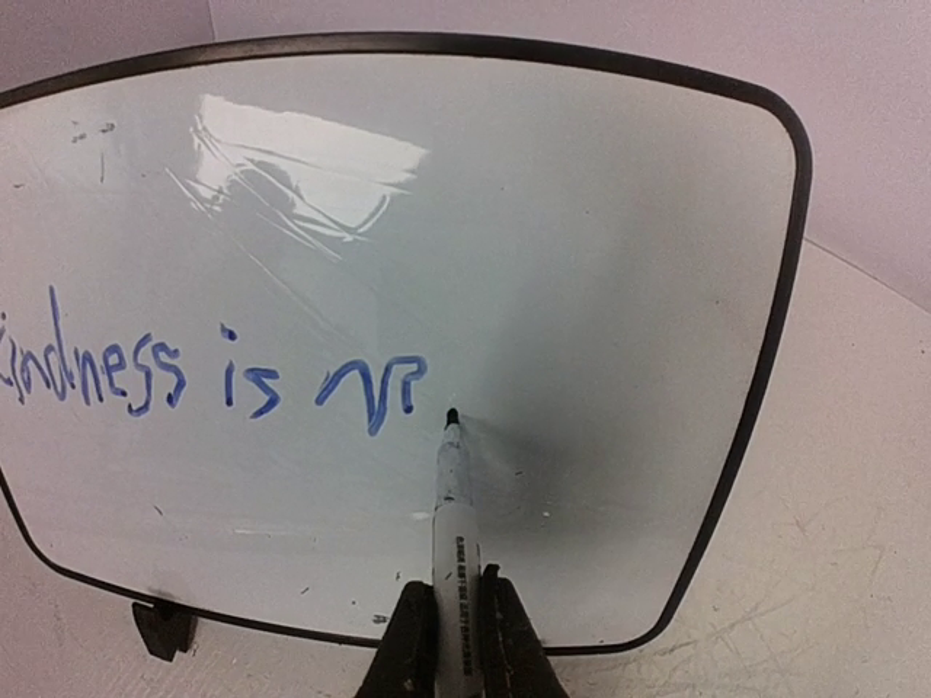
Query: How far must the end effector travel sideways and vertically to aim directly at the white marker?
Result: left 0.2 cm, up 1.0 cm
Query: sideways and vertical correction to aim the gripper at the whiteboard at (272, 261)?
Result: left 4.8 cm, up 5.5 cm
Query: Along the gripper's pointing direction, would the whiteboard lie beyond a 2.7 cm advance?
Result: yes
Query: What is the distance between the camera and the white marker?
Result: about 9.0 cm
